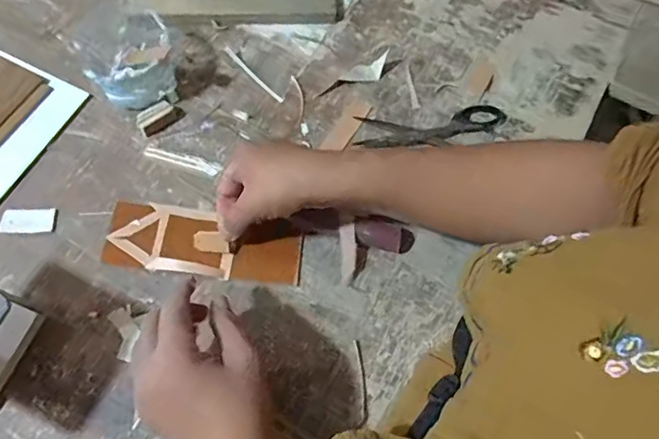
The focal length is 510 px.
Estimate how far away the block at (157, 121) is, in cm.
50.6
